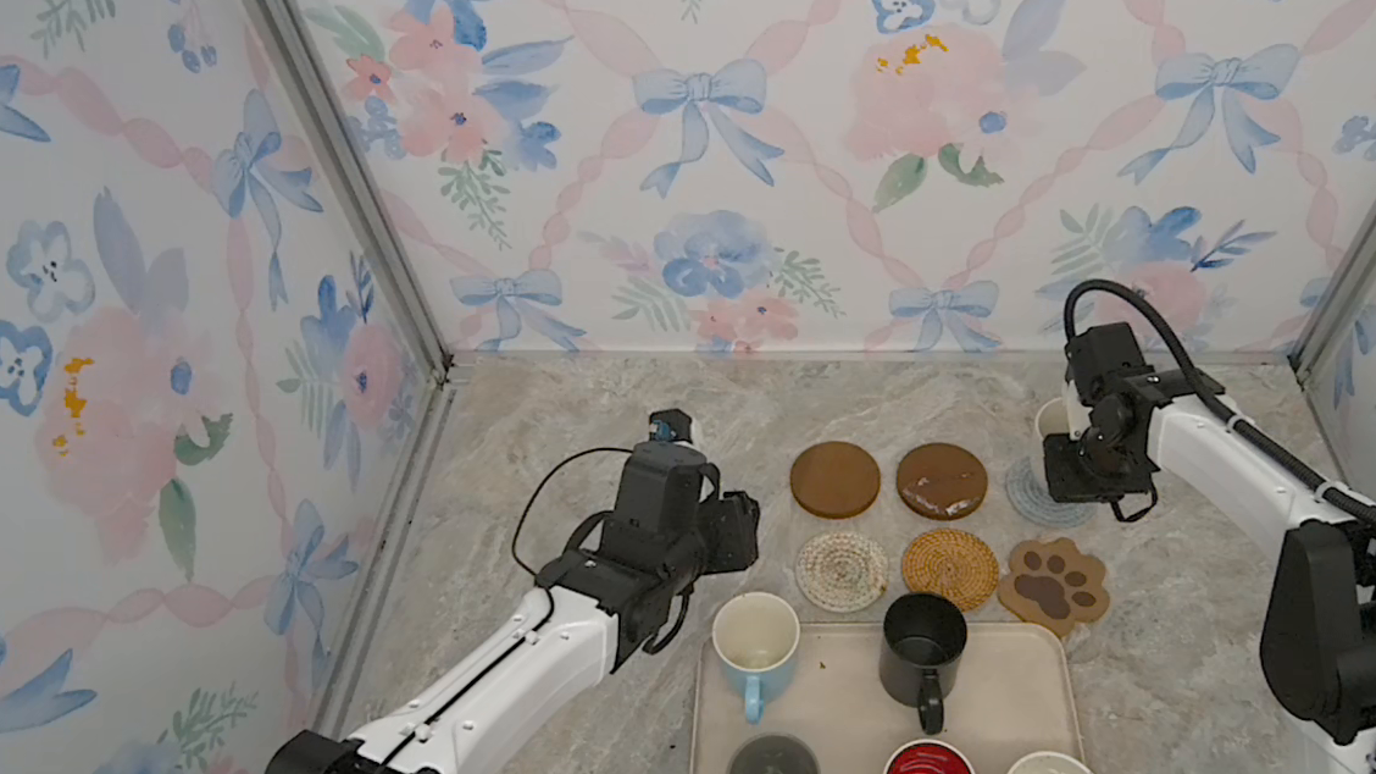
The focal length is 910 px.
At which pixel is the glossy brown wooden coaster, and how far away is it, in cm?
(939, 481), 109.6 cm
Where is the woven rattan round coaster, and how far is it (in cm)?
(958, 565), 102.7 cm
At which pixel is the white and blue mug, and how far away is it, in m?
(756, 635), 0.879 m
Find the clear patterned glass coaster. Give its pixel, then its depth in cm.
(842, 570), 101.4 cm
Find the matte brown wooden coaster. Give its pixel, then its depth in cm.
(833, 477), 110.3 cm
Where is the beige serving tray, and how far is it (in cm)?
(1017, 697), 92.4 cm
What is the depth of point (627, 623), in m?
0.618
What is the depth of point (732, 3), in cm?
91.0
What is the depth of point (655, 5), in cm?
90.8
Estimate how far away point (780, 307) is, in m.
1.205
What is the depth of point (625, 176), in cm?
105.4
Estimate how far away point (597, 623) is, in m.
0.587
